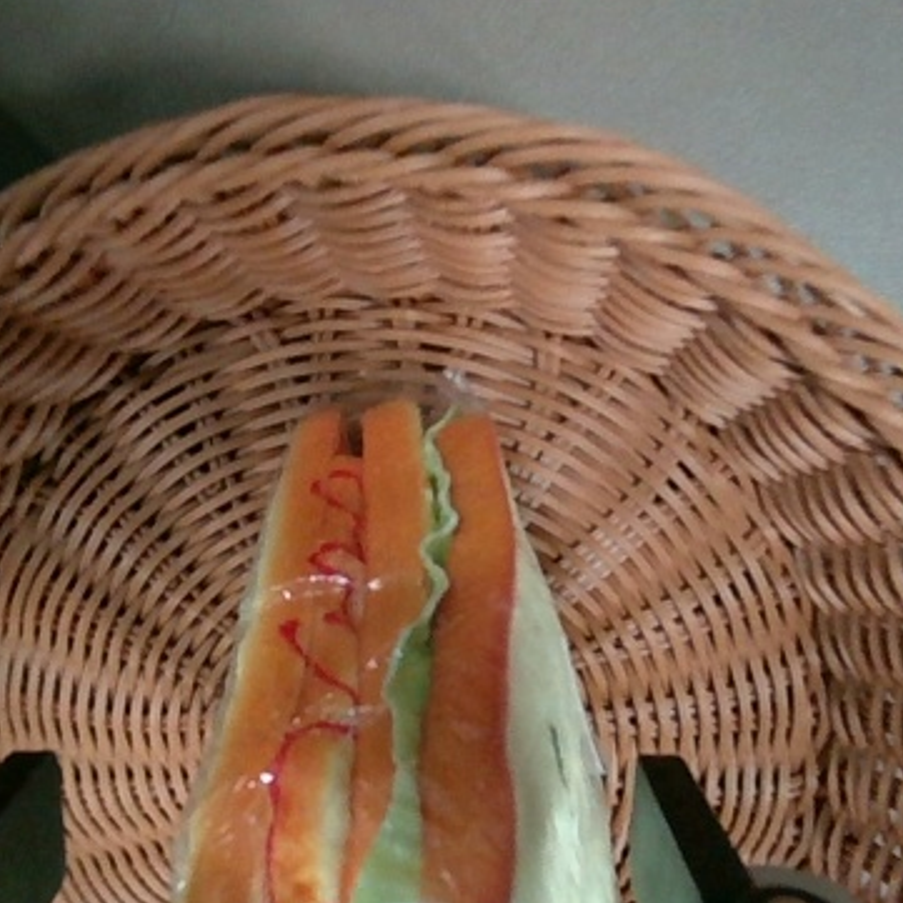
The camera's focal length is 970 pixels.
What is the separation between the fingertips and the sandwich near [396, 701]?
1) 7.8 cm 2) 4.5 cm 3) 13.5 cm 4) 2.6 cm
4
